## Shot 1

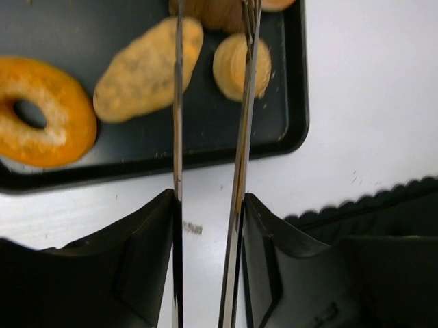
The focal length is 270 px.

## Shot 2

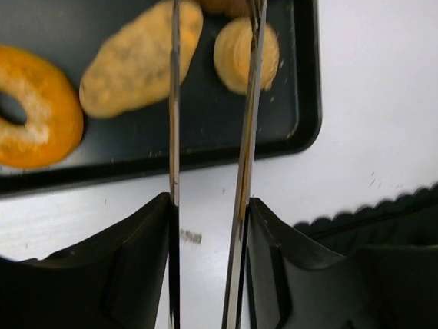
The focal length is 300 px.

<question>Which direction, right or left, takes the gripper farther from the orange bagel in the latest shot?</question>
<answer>right</answer>
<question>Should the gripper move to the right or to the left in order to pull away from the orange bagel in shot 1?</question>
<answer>right</answer>
